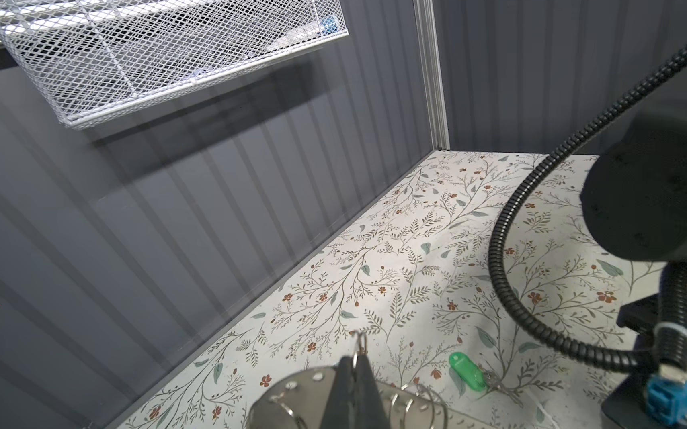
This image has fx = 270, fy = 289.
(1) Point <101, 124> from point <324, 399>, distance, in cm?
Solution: 47
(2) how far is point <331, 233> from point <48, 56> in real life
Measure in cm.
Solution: 51
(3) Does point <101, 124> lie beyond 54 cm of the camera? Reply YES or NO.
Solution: NO
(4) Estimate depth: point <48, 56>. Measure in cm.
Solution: 26
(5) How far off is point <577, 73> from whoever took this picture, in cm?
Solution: 57
